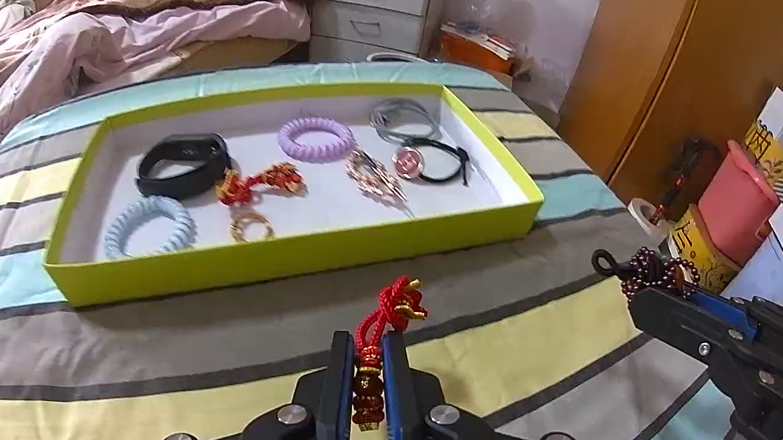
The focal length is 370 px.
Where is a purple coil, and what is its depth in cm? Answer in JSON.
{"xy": [329, 151], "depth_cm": 24.9}
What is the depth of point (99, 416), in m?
0.119
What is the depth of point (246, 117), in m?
0.262
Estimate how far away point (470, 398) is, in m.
0.154
